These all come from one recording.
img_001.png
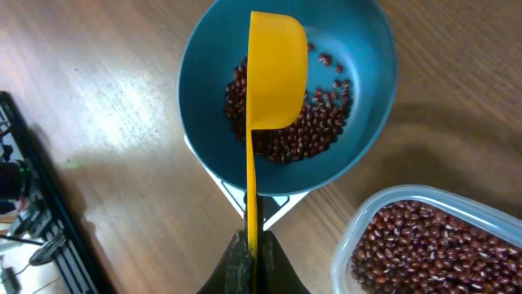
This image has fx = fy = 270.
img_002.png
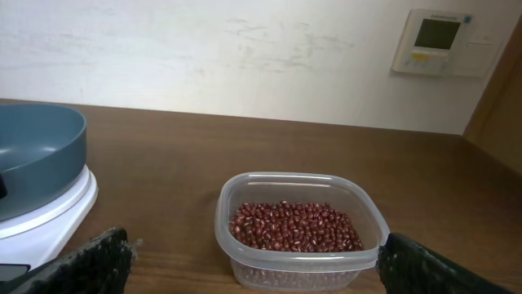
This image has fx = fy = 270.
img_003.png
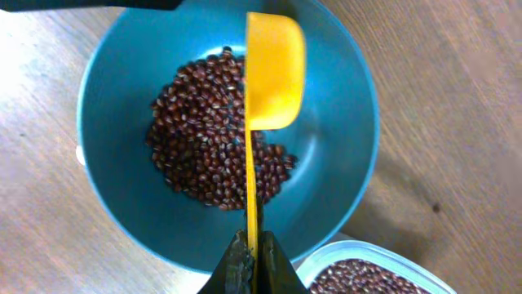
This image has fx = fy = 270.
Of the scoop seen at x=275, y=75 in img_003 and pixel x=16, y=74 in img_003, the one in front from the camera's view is the scoop seen at x=275, y=75 in img_003.
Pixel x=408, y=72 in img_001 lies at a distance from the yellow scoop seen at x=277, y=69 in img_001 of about 0.185 m.
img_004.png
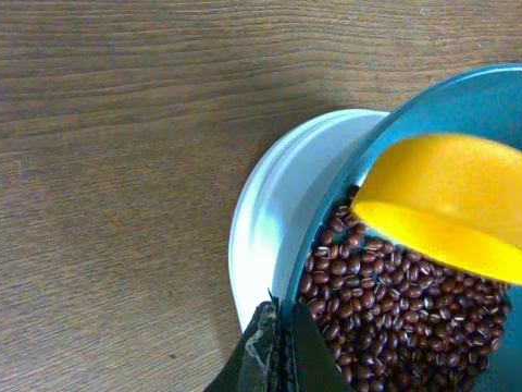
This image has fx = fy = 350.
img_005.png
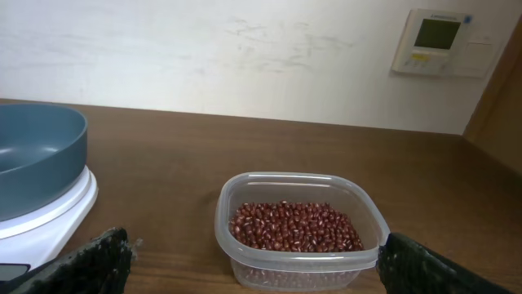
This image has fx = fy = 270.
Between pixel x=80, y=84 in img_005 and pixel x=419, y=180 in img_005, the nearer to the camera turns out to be pixel x=419, y=180 in img_005.
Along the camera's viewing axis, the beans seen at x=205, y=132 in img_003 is 0.210 m out.
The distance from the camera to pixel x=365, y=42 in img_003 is 0.243 m.
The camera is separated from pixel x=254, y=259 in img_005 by 0.211 m.
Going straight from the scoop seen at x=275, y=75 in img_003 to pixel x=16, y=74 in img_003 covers 0.255 m.
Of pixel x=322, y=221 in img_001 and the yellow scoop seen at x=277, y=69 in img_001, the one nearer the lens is the yellow scoop seen at x=277, y=69 in img_001.
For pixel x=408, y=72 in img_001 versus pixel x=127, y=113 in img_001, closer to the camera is pixel x=408, y=72 in img_001.
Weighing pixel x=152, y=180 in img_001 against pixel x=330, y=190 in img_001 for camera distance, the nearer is pixel x=330, y=190 in img_001.
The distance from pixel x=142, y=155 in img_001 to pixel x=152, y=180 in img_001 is 0.041 m.
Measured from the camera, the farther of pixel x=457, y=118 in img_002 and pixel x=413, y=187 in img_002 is pixel x=457, y=118 in img_002.
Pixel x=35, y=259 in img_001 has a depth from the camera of 0.400 m.
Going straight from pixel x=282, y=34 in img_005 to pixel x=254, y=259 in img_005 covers 0.463 m.
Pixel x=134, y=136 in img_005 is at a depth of 0.494 m.
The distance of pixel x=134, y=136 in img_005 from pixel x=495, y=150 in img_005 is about 0.764 m.
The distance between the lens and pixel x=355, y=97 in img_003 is 0.164 m.
